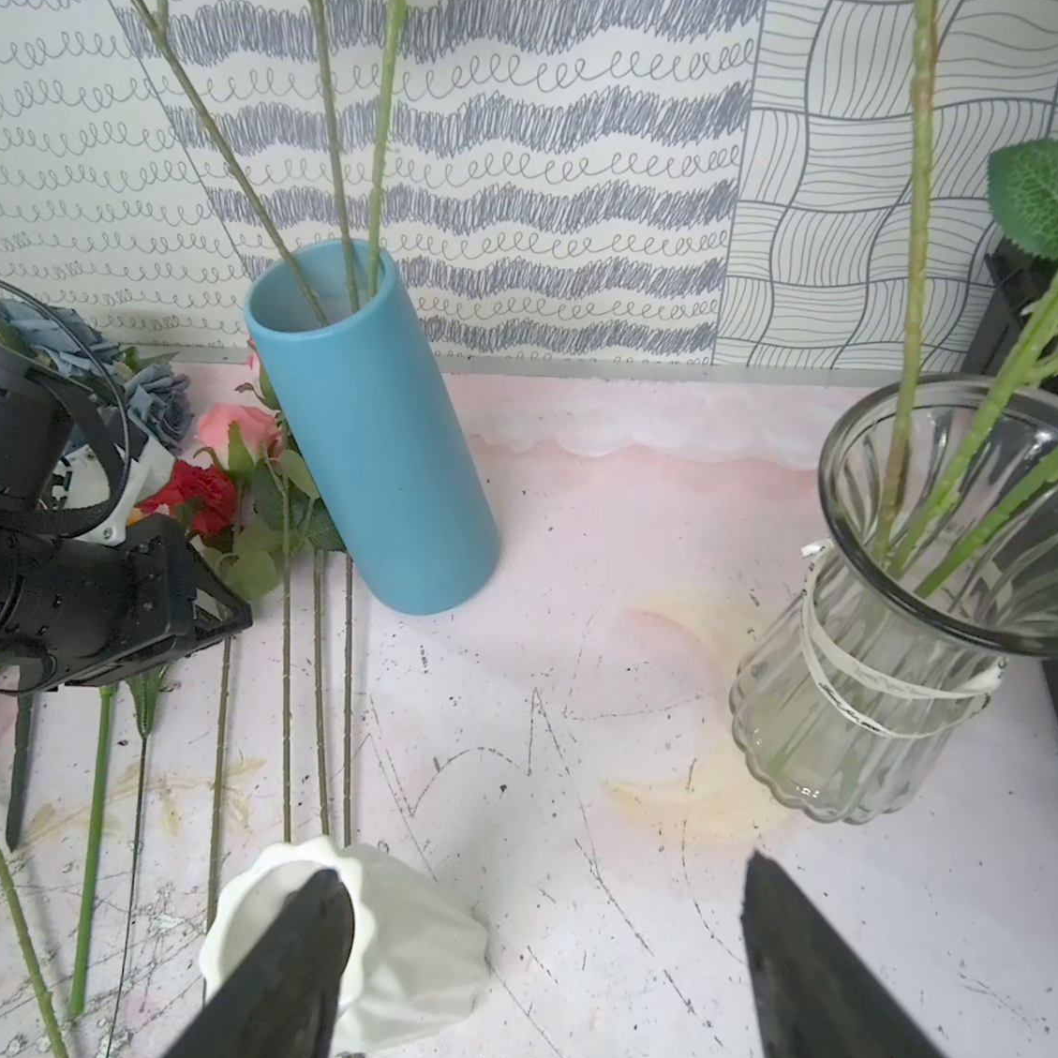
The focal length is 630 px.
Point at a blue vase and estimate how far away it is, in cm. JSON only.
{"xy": [353, 374], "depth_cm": 28.1}
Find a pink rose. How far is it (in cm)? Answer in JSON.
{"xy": [260, 432], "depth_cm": 49.2}
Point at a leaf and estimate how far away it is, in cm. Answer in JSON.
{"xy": [1041, 174], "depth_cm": 19.7}
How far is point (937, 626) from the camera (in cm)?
17.3
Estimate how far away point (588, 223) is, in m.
0.471
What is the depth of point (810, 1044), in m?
0.075
